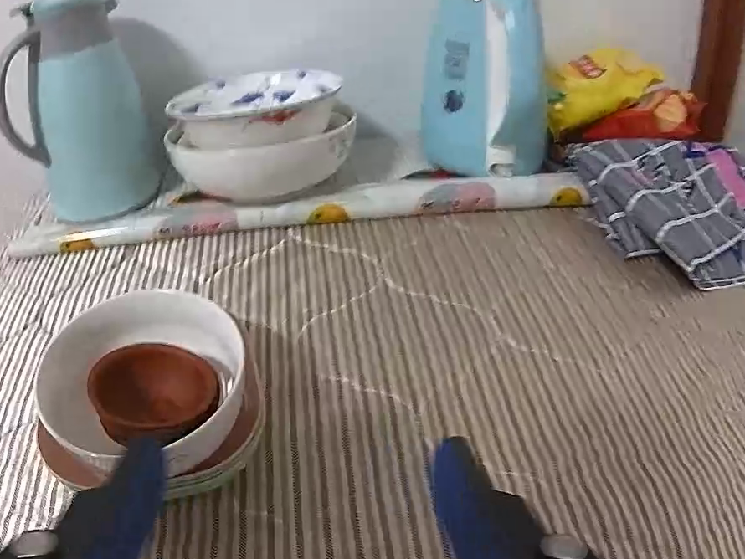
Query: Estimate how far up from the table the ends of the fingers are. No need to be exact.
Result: 16 cm
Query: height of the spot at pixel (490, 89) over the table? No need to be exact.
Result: 11 cm
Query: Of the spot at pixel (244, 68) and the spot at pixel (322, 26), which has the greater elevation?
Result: The spot at pixel (322, 26)
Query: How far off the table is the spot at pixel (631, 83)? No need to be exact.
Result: 11 cm
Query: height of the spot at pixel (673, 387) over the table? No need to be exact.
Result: 0 cm
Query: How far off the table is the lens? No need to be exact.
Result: 27 cm
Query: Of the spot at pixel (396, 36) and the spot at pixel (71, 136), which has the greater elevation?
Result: The spot at pixel (396, 36)
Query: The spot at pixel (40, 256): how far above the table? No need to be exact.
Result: 0 cm
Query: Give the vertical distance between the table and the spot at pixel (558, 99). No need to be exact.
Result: 8 cm
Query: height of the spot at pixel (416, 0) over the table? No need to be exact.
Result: 17 cm
